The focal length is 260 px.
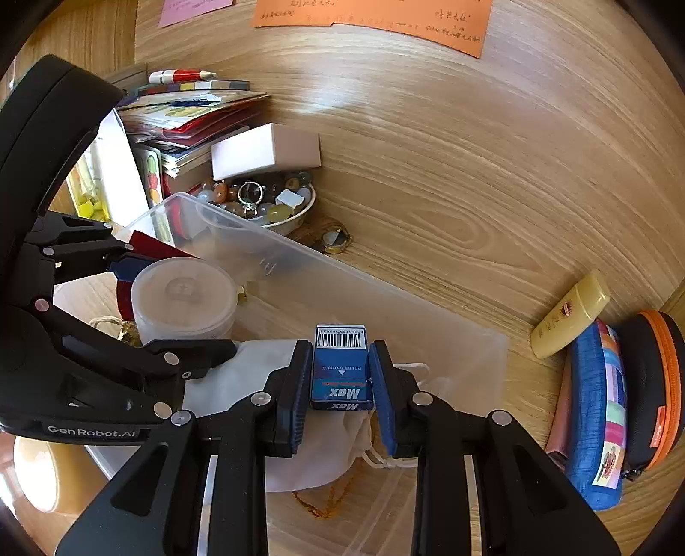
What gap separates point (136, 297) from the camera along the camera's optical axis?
112 millimetres

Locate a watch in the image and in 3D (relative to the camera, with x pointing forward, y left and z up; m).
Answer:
(336, 239), at (0.263, 0.002, 0.045)

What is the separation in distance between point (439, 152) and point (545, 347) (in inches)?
8.29

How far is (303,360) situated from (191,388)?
62 millimetres

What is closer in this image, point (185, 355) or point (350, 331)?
point (185, 355)

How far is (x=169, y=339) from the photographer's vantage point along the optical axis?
102 mm

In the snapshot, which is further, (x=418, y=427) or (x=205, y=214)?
(x=205, y=214)

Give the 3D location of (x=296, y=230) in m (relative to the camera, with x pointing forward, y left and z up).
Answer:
(0.239, 0.038, 0.050)

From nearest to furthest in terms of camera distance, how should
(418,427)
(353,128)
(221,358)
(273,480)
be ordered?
(418,427)
(273,480)
(221,358)
(353,128)

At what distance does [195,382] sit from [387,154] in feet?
0.718

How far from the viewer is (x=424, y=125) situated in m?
0.176

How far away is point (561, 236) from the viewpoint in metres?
0.172

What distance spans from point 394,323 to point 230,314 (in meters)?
0.093

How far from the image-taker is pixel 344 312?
171 millimetres

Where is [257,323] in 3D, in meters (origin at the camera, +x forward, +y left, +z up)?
(0.199, 0.063, -0.030)

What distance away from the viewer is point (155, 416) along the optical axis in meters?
0.067

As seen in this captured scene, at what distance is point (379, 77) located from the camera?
16.3 cm

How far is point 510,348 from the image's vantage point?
0.215 metres
